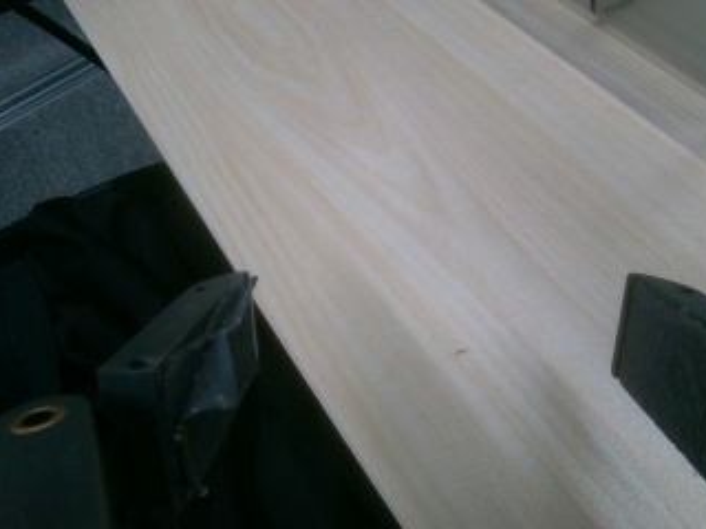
**Point [587, 441] and point [307, 225]: which is further from the camera? Answer in JSON.**
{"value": "point [307, 225]"}

**In three-dimensional space, how far apart are point [587, 441] and point [400, 67]? [cm] Answer in JSON.**
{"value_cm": 14.1}

**please estimate depth for point [625, 483]
[cm] Answer in JSON.**
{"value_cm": 10.9}

**Find the real distance, not the image one, between point [71, 170] and point [627, 76]. [cm] Answer in JSON.**
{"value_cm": 112.2}

**Range to point [627, 76]? [cm] Answer in JSON.**
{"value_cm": 16.1}

**How much farther away does point [400, 67] sit than point [696, 126]? [cm] Answer in JSON.**
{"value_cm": 3.2}

